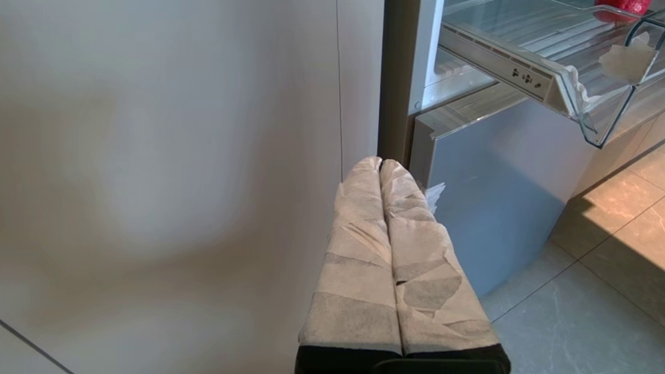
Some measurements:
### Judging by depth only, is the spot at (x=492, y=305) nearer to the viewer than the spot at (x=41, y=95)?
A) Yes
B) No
B

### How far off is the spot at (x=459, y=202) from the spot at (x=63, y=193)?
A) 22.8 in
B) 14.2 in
A

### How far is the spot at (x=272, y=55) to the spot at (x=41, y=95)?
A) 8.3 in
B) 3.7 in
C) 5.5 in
A

